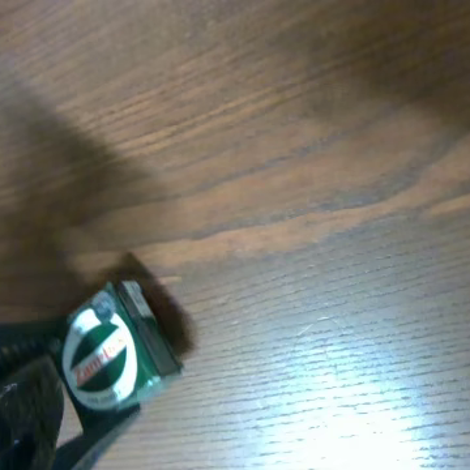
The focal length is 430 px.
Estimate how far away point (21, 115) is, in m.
0.281
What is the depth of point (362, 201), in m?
0.216
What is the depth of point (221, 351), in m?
0.246
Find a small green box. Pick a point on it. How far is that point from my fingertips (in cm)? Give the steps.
Where the fingertips would meet: at (260, 388), depth ≈ 9.5 cm
Small green box: at (118, 359), depth ≈ 23.3 cm
Ahead = object depth - fingertip depth = 23.3 - 9.5 = 13.8 cm
Right of the fingertips ≈ -7.9 cm
Down from the fingertips ≈ 3.5 cm
Total distance = √(ahead² + right² + down²) = √(13.8² + (-7.9)² + 3.5²) = 16.3 cm
